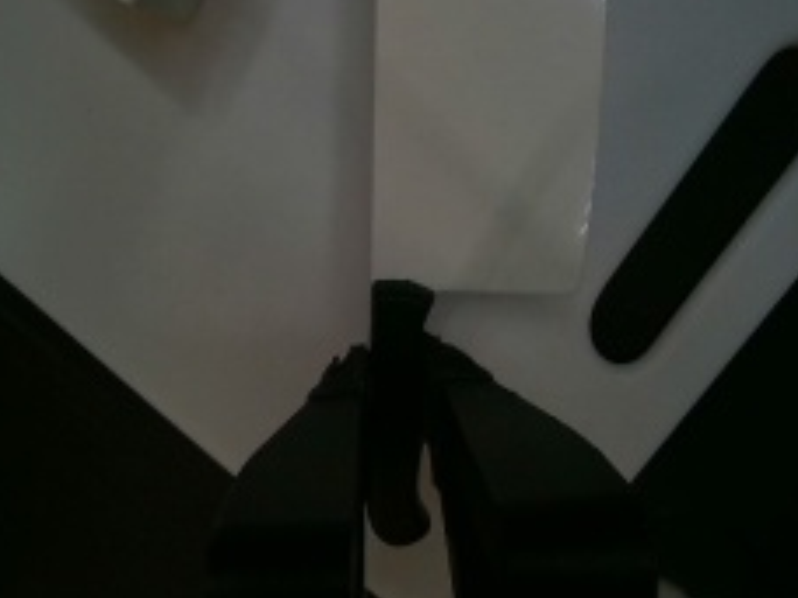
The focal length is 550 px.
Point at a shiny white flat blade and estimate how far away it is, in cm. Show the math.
Position in the image: (481, 103)
Opposite edges: (374, 71), (601, 77)
Apparent span = √((601 − 374)² + (77 − 71)²) = 227 px
Real span ≈ 5.5 cm
Depth = focal length × real span ÷ apparent span = 550 × 5.5 ÷ 227 = 13.3 cm
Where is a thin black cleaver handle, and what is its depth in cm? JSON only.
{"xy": [400, 330], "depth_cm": 12.8}
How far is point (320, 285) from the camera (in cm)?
16.8
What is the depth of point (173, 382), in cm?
17.6
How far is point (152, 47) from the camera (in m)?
0.155
